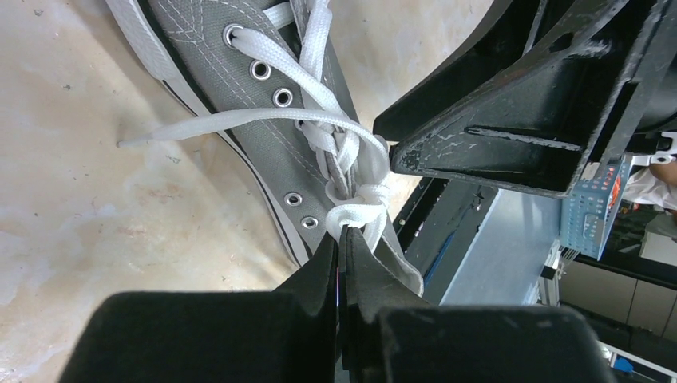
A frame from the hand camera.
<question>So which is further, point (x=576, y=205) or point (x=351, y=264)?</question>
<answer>point (x=576, y=205)</answer>
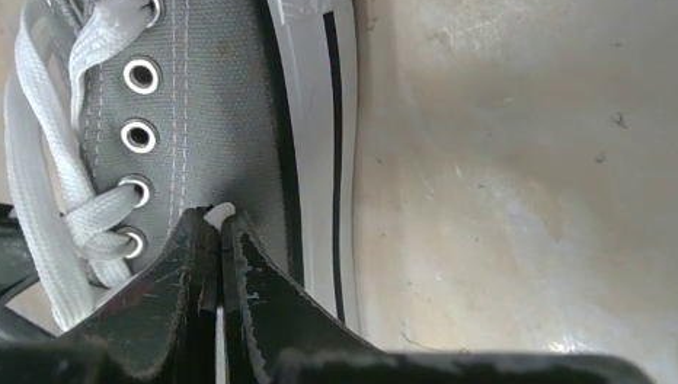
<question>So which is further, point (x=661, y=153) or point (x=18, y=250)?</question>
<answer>point (x=18, y=250)</answer>
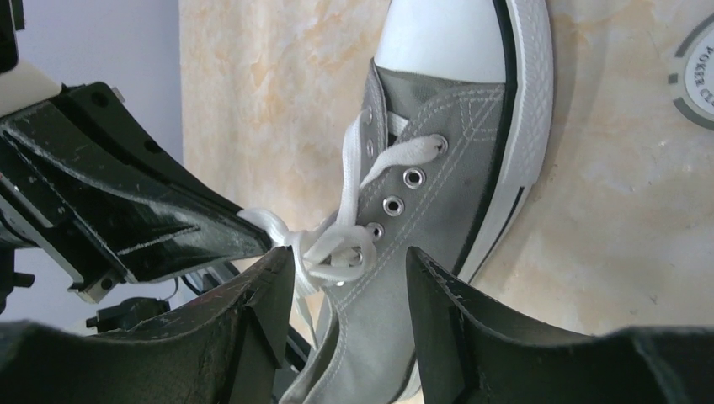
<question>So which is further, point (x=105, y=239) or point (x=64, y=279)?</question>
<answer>point (x=64, y=279)</answer>
